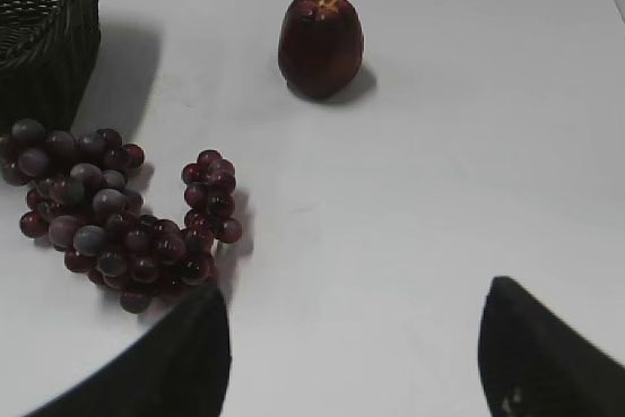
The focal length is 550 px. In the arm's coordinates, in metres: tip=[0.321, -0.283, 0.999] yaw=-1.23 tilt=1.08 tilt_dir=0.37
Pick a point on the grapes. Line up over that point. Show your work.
Grapes: at (112, 215)
Going straight down, the gripper lands: below the picture
Offset right in the picture ≈ -0.167 m
Offset up in the picture ≈ 0.169 m
Picture right, in the arm's axes = (cos(yaw), sin(yaw)) = (cos(-1.23), sin(-1.23)) = (0.334, -0.942)
Picture up, in the arm's axes = (-sin(yaw), cos(yaw)) = (0.942, 0.334)
Move = offset right × picture right + offset up × picture up = -0.167 × (0.334, -0.942) + 0.169 × (0.942, 0.334) = (0.103, 0.214) m
Goal = tip + move = (0.321, -0.283) + (0.103, 0.214) = (0.424, -0.069) m
Length of the move = √(0.103² + 0.214²) = 0.237 m
Lined up before the move (within 0.02 m)? 0.237 ≥ 0.02, so no
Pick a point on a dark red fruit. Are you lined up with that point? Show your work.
Dark red fruit: at (321, 42)
Going straight down, the gripper lands: below the picture
Offset right in the picture ≈ -0.035 m
Offset up in the picture ≈ 0.345 m
Picture right, in the arm's axes = (cos(yaw), sin(yaw)) = (cos(-1.23), sin(-1.23)) = (0.334, -0.942)
Picture up, in the arm's axes = (-sin(yaw), cos(yaw)) = (0.942, 0.334)
Move = offset right × picture right + offset up × picture up = -0.035 × (0.334, -0.942) + 0.345 × (0.942, 0.334) = (0.313, 0.148) m
Goal = tip + move = (0.321, -0.283) + (0.313, 0.148) = (0.634, -0.135) m
Length of the move = √(0.313² + 0.148²) = 0.346 m
Lined up (within 0.02 m)? 0.346 ≥ 0.02, so no
